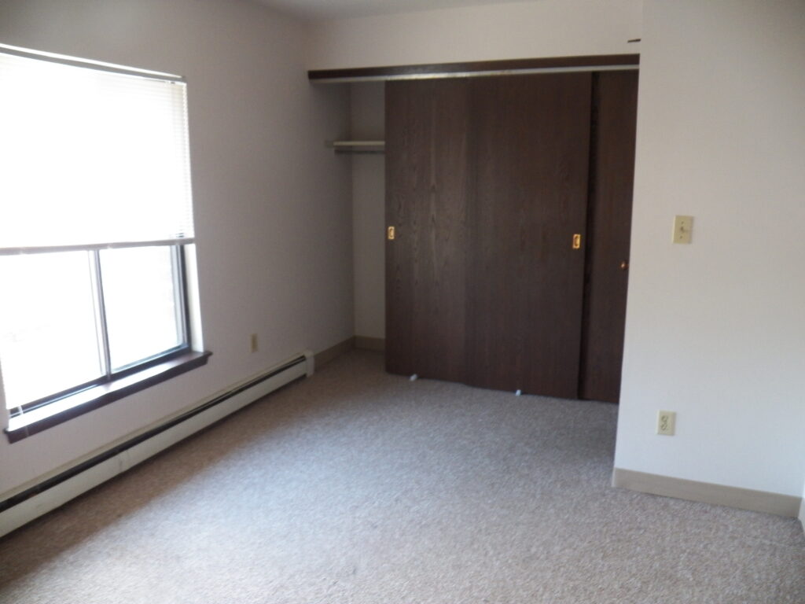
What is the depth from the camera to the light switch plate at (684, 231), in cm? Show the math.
Edge pixels: (683, 215), (683, 244)
Physical size across the view ≈ 12.1 cm
Apparent size = 244 − 215 = 29 px
Focal length ≈ 650 px
Depth = focal length × physical size / apparent size = 650 × 12.1 / 29 = 271.2 cm
